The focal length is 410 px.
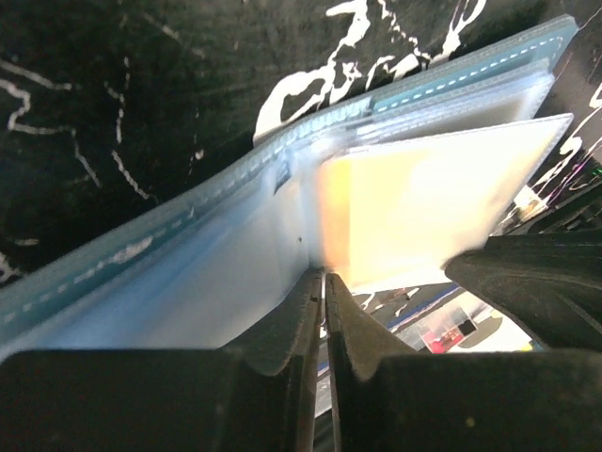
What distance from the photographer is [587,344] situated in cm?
12.3

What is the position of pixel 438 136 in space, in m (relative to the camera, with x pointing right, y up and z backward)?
(0.032, 0.021, -0.091)

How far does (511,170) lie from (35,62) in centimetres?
10.3

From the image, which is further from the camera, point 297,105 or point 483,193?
point 483,193

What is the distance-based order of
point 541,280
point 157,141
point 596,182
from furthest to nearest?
point 596,182 → point 541,280 → point 157,141

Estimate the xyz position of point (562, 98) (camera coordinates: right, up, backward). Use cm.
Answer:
(9.6, 4.7, -14.2)

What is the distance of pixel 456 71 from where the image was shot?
0.091m

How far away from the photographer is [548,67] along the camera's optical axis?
107 mm

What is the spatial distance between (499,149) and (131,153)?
0.082m

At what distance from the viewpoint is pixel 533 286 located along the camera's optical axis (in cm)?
12.7

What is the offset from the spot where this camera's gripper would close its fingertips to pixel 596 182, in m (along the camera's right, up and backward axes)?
(0.247, 0.057, -0.181)

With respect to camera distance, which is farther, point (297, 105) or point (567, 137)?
point (567, 137)

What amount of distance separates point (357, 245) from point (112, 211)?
2.91 inches

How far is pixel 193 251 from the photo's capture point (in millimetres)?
92

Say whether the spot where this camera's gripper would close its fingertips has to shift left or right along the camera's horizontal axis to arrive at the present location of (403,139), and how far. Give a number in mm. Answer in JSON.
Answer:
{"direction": "right", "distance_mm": 17}

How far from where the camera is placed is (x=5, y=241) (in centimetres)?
7.1

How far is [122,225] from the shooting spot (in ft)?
0.269

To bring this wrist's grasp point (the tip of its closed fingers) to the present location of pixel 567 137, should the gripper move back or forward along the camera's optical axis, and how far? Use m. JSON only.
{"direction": "forward", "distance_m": 0.032}

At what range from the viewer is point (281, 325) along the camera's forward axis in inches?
3.65

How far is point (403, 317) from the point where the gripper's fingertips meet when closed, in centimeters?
23.4

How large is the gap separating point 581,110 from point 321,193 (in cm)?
13.3

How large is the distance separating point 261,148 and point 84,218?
0.035 m

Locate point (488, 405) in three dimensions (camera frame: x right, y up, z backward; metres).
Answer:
(0.014, -0.014, -0.030)

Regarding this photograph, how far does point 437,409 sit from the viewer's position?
3.0cm

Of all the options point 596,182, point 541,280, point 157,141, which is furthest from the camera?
point 596,182

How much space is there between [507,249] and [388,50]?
0.088 metres

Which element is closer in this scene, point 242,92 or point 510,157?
point 242,92
